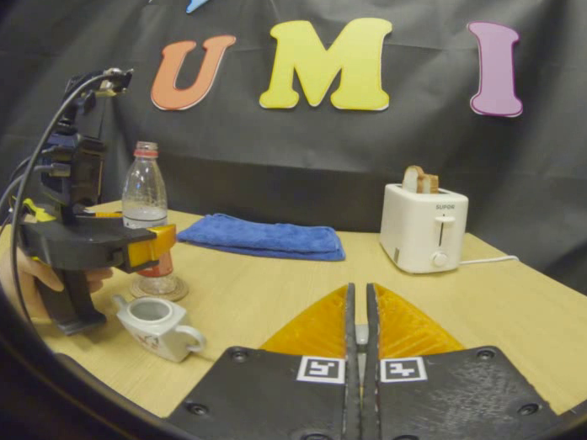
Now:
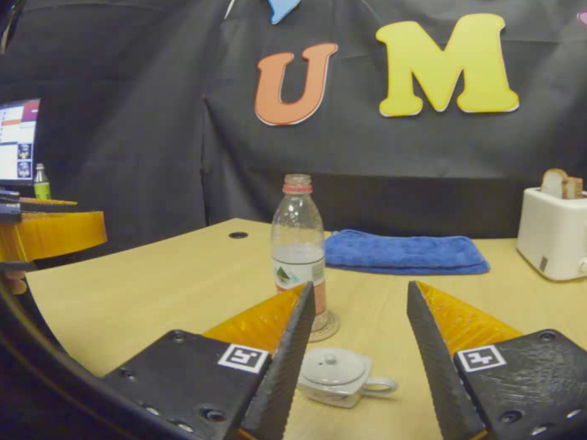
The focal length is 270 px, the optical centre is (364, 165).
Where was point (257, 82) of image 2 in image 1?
[158, 67]
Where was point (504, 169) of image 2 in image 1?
[368, 164]
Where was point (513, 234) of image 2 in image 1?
[377, 228]
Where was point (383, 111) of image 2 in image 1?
[262, 102]
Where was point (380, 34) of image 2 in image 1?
[274, 30]
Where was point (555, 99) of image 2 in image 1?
[427, 102]
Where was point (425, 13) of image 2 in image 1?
[320, 14]
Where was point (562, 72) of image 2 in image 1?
[438, 77]
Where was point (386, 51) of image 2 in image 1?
[276, 47]
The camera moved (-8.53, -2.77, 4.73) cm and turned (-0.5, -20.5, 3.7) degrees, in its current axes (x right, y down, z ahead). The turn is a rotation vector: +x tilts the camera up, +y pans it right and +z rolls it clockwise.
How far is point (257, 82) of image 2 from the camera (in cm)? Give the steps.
In image 1: (158, 67)
Lens distortion: too large to triangulate
Depth by eye ≈ 85.5 cm
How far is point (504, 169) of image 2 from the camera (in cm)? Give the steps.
In image 1: (368, 164)
Lens distortion: too large to triangulate
Depth by eye ≈ 55.9 cm
